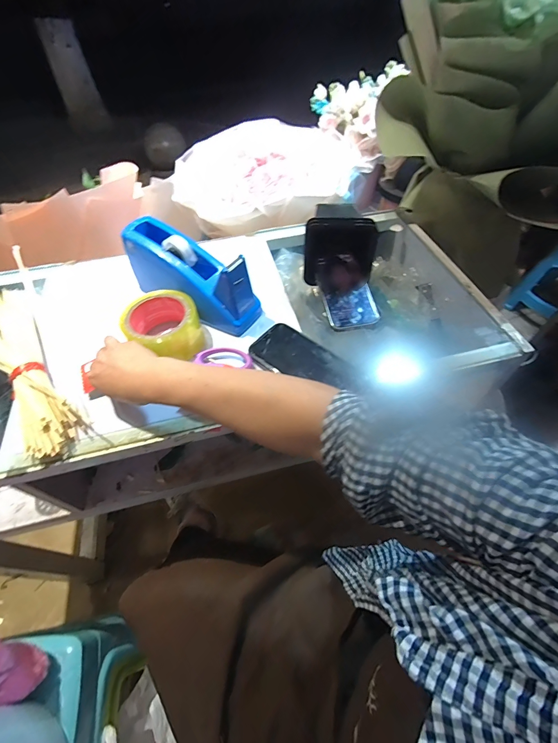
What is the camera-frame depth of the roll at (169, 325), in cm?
45.5
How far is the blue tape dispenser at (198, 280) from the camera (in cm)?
48.5
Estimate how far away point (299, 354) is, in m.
0.43
